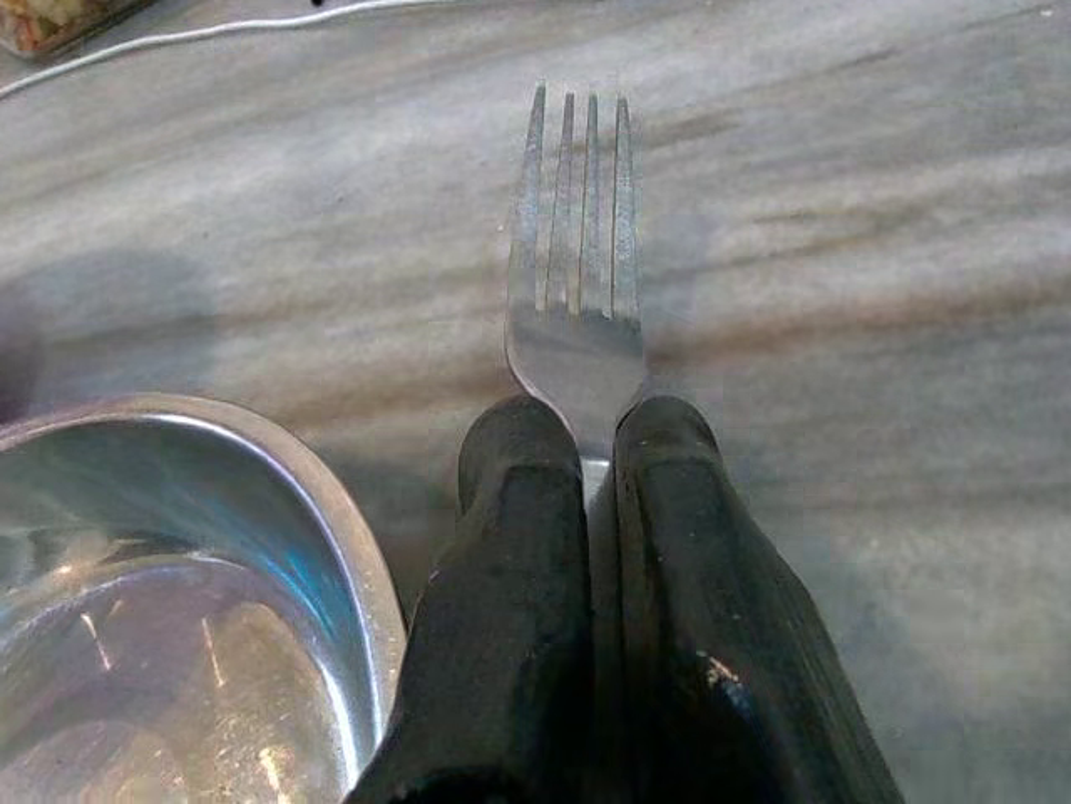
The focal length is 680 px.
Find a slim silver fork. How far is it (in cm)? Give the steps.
Position in the image: (574, 342)
Edge pixels: (509, 297), (636, 289)
Span in the image = √((636 − 509)² + (297 − 289)²) = 127 px
Real span ≈ 2.5 cm
Depth = focal length × real span ÷ span in the image = 680 × 2.5 ÷ 127 = 13.4 cm
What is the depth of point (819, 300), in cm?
12.0
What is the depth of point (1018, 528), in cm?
8.9
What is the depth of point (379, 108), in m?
0.209
